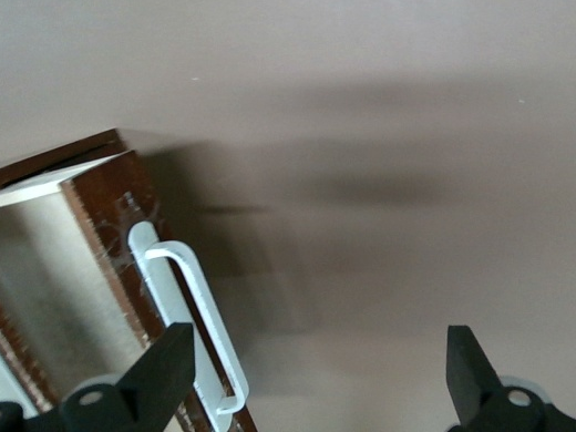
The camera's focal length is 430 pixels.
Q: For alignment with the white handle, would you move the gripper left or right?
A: left
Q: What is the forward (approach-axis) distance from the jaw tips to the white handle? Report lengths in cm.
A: 17.3 cm
